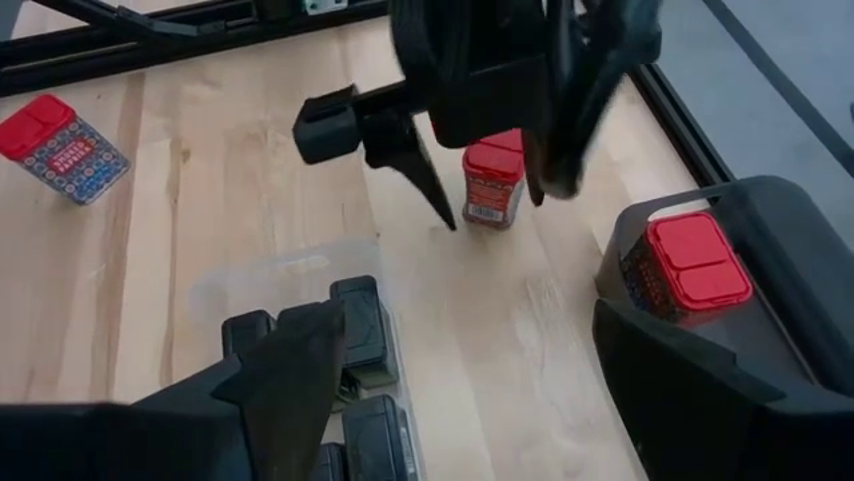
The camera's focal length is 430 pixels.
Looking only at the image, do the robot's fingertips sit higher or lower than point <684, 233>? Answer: Lower.
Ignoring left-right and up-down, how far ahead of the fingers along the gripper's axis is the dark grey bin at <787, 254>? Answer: 19.6 cm.
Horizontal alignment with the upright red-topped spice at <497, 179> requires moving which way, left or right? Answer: Right.
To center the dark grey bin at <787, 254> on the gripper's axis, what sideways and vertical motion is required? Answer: 25.1 cm right; 6.3 cm down.
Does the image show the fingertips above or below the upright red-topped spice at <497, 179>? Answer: Below.
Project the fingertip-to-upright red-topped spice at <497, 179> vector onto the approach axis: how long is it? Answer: 23.0 cm.
